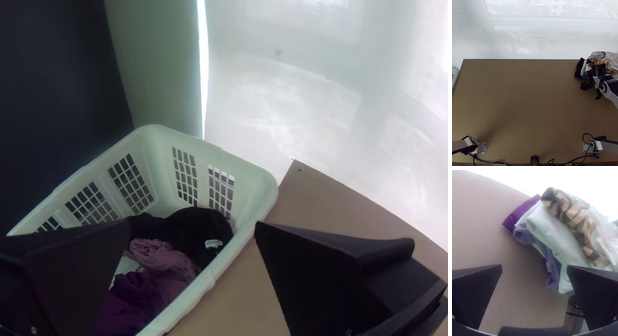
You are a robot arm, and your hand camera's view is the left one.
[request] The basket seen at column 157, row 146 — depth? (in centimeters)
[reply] 57.3 centimeters
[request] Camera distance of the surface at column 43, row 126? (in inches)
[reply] 27.1 inches
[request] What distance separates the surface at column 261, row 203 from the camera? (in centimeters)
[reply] 37.5 centimeters
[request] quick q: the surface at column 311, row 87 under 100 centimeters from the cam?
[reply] yes
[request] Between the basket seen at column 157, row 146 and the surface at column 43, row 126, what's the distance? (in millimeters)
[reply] 630 millimeters
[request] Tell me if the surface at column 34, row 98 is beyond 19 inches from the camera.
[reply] yes
